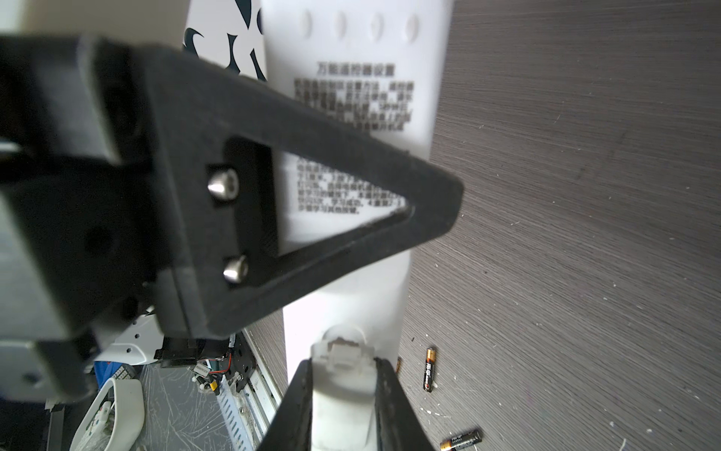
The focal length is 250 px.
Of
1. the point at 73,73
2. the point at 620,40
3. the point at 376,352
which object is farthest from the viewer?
the point at 620,40

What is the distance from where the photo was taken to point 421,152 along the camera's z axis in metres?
0.072

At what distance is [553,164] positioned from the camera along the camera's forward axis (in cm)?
29.4

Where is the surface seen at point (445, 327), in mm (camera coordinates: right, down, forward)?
(123, 114, 309)

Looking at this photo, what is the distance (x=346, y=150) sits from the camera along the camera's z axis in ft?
0.207

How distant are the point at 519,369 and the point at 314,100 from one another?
317 millimetres

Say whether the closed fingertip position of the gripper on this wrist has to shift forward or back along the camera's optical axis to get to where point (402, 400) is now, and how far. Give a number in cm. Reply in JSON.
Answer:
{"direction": "back", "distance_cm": 2.4}

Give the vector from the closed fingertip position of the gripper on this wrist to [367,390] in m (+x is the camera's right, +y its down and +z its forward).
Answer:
(0.010, 0.007, 0.001)

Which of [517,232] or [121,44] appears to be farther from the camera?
[517,232]

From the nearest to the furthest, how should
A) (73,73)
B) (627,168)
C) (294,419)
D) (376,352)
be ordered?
(73,73), (294,419), (376,352), (627,168)

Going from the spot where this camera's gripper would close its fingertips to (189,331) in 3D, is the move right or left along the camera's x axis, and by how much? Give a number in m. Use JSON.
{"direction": "left", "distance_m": 0.041}

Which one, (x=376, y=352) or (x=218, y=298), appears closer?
(x=218, y=298)

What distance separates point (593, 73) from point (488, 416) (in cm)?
38.3

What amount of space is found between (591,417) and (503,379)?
0.068 meters

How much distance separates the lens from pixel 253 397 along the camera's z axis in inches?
17.62

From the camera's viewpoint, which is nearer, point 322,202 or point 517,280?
point 322,202

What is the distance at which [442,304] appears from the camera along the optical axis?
1.046 ft

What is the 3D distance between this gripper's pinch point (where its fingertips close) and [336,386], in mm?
6

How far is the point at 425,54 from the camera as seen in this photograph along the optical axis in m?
0.064

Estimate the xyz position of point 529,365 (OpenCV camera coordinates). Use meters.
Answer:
(0.188, 0.130, 0.256)

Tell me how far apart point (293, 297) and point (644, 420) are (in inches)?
12.59

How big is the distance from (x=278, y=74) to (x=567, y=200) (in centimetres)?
33.6

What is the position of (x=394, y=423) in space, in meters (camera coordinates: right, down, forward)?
(0.013, 0.046, 0.063)

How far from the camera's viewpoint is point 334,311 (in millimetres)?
92

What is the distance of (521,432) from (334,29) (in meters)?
0.344

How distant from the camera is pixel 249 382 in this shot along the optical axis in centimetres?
46.6

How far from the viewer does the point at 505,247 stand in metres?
0.298
